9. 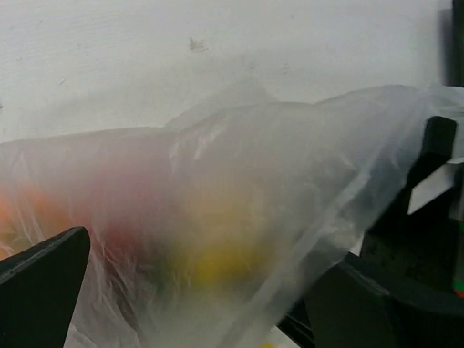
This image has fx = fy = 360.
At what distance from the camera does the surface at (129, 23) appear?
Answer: The depth is 13.9 inches.
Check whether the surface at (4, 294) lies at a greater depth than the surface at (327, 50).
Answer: no
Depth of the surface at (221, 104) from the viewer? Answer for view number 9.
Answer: Approximately 14.2 inches.
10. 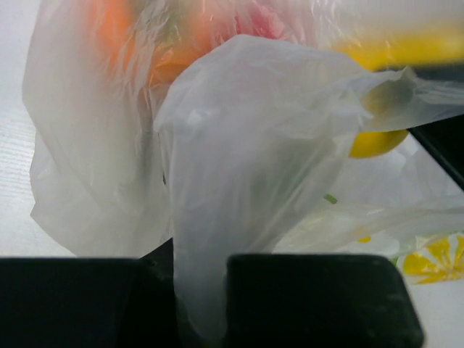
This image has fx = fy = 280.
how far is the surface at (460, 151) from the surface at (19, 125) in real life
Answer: That's roughly 10.5 inches.
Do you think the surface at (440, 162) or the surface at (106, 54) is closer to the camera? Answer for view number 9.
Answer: Looks like the surface at (440, 162).
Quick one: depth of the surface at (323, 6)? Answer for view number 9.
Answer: Approximately 15.9 inches.
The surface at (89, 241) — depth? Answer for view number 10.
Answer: About 8.0 inches.
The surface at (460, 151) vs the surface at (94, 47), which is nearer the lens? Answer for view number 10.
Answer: That's the surface at (460, 151).
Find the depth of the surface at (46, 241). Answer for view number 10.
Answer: Approximately 7.8 inches.
